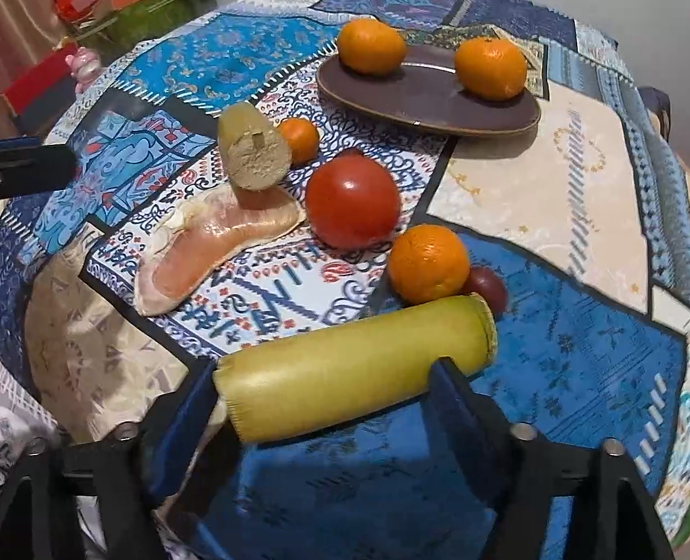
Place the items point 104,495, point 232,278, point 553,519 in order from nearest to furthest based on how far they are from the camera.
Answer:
1. point 104,495
2. point 553,519
3. point 232,278

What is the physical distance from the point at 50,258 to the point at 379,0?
21.90 inches

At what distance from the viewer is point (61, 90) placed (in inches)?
24.06

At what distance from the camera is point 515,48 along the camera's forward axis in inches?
8.70

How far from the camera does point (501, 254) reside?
0.575ft

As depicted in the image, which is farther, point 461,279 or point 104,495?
point 461,279

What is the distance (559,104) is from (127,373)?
0.41 m

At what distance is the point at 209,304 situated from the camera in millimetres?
159

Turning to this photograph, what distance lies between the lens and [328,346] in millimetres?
120

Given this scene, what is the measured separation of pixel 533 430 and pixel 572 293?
5.06 inches

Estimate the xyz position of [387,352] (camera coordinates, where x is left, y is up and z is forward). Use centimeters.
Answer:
(-1.5, -2.6, 12.0)

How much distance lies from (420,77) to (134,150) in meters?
0.26

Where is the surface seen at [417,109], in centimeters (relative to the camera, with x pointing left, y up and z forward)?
(-5.9, 13.3, 24.1)

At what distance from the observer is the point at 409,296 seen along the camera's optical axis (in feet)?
0.49

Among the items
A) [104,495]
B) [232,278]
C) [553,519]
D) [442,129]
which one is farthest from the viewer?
[442,129]

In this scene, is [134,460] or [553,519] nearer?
[134,460]

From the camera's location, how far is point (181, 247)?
161 millimetres

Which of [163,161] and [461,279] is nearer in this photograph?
[461,279]

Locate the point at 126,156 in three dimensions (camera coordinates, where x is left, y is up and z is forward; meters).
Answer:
(0.178, 0.102, 0.226)

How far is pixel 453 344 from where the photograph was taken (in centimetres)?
12.5

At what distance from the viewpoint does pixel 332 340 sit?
121mm

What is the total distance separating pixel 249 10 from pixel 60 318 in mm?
526

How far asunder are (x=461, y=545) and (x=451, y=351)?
8.2cm
